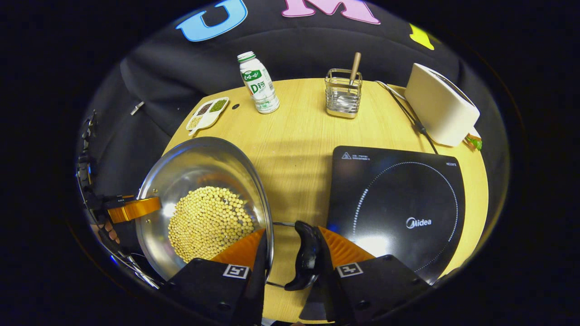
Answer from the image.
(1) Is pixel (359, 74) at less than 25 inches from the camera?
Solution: yes
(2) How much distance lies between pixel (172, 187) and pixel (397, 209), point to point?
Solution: around 14.8 inches
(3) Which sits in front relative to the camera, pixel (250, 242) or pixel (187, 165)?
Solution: pixel (250, 242)
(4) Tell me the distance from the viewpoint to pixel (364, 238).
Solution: around 5.9 inches
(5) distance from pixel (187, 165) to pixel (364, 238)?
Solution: around 11.7 inches
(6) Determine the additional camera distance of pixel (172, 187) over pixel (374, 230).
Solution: around 2.1 inches
